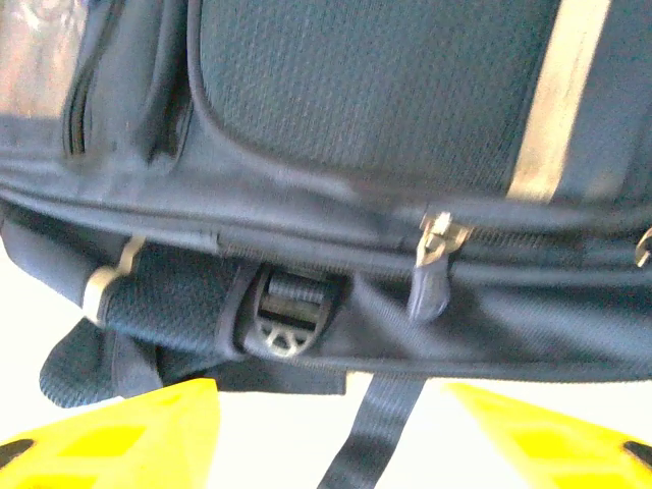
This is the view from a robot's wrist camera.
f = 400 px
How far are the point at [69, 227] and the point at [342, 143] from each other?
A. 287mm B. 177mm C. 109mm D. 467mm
B. 177mm
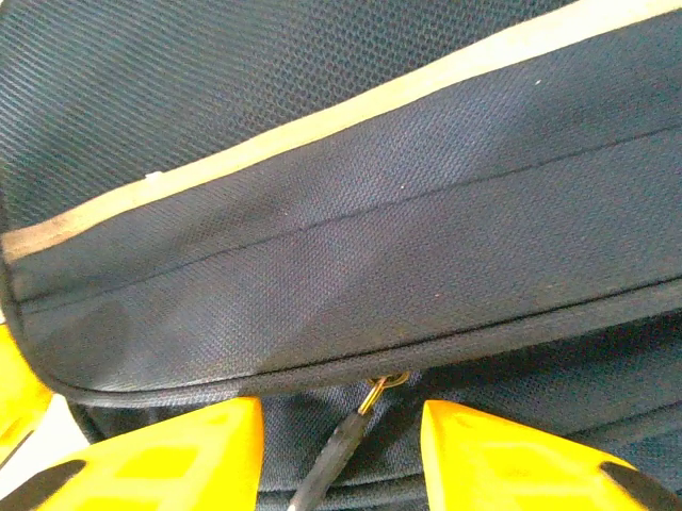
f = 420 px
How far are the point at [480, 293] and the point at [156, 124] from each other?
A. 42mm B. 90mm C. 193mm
B. 90mm
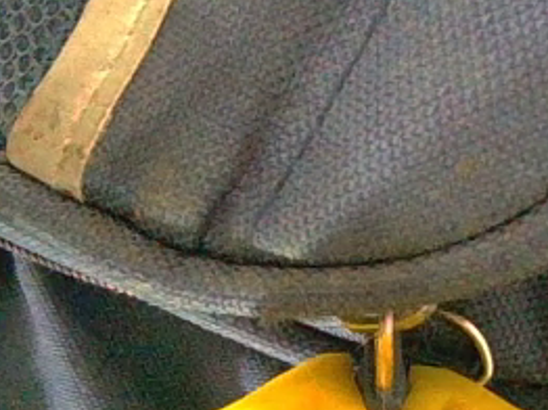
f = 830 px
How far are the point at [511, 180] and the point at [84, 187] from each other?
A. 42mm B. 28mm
A. 42mm
